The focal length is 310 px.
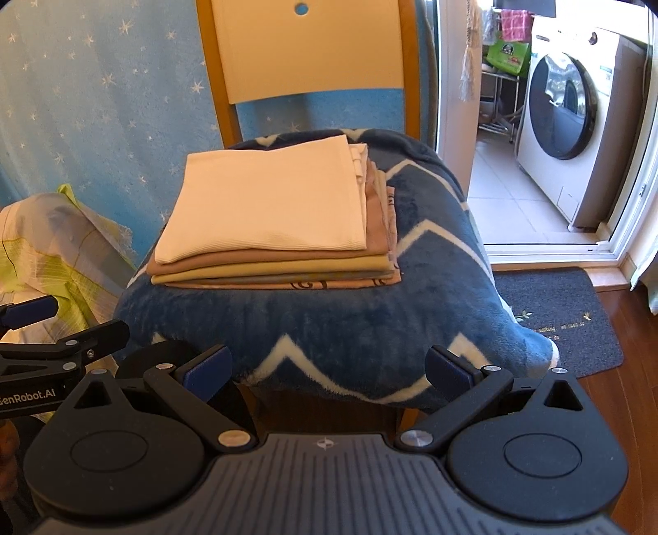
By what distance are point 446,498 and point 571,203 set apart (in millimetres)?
1360

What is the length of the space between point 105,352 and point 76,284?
0.448m

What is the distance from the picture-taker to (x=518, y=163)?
1374 mm

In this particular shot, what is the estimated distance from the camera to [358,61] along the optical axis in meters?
0.429

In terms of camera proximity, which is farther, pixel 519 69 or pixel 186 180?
pixel 519 69

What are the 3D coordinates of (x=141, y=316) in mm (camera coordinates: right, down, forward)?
(-207, 38, 295)

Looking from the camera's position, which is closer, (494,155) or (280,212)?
(280,212)

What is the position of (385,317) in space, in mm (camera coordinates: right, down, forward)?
(49, 30, 260)

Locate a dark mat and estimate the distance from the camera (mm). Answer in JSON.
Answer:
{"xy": [568, 317], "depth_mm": 687}

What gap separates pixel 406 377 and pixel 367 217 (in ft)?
0.492

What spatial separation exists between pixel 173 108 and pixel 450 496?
0.684 metres

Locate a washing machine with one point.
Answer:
[576, 115]

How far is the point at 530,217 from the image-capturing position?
3.465 ft

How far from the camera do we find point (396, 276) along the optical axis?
28.4 cm

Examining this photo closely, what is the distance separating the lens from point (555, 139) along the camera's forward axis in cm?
91.2

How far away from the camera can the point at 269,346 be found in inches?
10.40

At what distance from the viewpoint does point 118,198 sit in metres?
0.572

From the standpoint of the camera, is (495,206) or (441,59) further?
(495,206)

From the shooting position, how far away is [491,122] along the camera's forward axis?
176.2 centimetres
